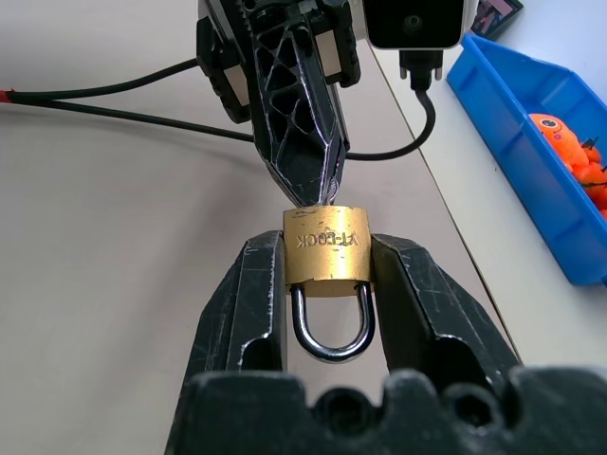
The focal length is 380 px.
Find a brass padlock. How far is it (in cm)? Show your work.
Position in the image: (327, 237)
Endpoints: (325, 206), (333, 361)
Span in the image = √((333 − 325)² + (361 − 206)²) = 155 px
Real span ≈ 4.1 cm
Distance = focal length × real span ÷ span in the image = 380 × 4.1 ÷ 155 = 10.1 cm
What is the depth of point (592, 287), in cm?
35.7
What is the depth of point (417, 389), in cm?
5.7
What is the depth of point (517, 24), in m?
0.727
